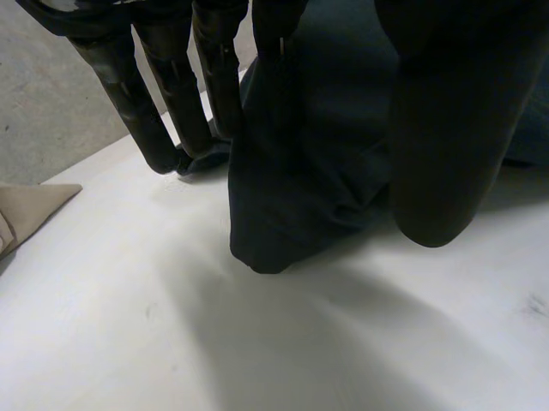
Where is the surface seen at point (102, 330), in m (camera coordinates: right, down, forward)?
(-0.104, 0.073, 0.201)

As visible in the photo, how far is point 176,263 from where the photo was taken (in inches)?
9.05

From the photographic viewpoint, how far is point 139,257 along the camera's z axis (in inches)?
9.88

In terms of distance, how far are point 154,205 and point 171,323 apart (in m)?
0.15

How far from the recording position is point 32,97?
546 millimetres

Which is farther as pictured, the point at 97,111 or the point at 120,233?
the point at 97,111

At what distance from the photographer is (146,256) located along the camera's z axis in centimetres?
24.9

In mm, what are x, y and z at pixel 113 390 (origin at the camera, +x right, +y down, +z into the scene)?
(-80, 90, 165)

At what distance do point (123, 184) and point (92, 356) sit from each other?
24.4 centimetres

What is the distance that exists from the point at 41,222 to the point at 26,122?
282mm

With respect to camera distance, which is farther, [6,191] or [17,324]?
[6,191]

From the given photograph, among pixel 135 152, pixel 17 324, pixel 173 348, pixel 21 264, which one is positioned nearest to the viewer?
pixel 173 348

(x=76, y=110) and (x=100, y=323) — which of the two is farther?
(x=76, y=110)

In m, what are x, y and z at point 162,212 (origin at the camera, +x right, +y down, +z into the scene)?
(-0.098, 0.004, 0.294)

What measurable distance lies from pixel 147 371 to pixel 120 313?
5.2 cm

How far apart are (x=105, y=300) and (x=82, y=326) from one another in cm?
2.0

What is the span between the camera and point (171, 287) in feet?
0.69

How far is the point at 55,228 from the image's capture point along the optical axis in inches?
14.07

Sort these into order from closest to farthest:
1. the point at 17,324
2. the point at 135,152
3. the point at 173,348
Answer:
1. the point at 173,348
2. the point at 17,324
3. the point at 135,152

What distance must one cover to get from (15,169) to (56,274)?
0.40 metres

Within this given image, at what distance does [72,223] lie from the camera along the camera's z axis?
35.1cm

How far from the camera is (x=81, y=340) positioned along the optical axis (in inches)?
7.88

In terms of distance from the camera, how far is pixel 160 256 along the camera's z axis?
242mm
